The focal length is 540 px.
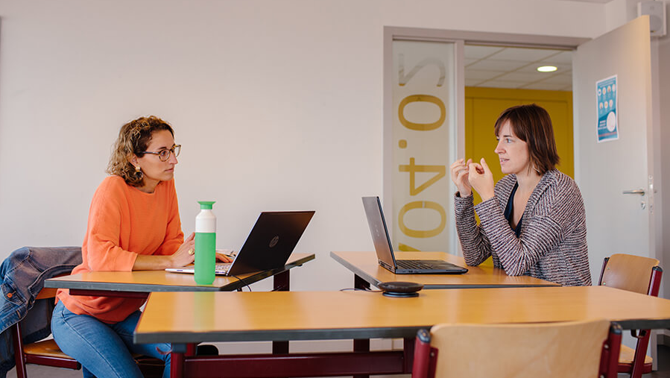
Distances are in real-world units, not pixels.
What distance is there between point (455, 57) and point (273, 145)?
1.51 metres

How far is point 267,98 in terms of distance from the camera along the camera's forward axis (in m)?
3.72

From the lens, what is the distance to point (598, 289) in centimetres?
159

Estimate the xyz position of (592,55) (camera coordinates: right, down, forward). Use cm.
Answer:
(190, -98, 395)

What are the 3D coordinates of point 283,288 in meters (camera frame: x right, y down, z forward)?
(-0.24, 0.46, 2.47)

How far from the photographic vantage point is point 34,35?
11.4 ft

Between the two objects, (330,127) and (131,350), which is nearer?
(131,350)

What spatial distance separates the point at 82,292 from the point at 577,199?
5.75ft

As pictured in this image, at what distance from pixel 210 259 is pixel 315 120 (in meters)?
2.28

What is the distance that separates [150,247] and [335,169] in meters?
1.84

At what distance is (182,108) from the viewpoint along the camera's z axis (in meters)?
3.64

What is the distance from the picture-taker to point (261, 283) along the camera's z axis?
368 centimetres

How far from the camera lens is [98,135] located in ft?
11.6

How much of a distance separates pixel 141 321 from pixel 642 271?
1697 millimetres

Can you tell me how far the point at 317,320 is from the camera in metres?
1.13

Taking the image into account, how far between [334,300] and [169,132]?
1177 mm

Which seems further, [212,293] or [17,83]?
[17,83]

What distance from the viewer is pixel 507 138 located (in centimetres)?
219

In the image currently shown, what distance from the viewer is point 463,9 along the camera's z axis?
3.98 meters

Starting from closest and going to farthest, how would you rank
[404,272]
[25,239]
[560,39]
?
[404,272]
[25,239]
[560,39]

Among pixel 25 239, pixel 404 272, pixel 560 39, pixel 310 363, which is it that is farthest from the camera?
pixel 560 39

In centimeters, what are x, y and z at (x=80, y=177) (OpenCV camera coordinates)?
(-166, -8, 350)
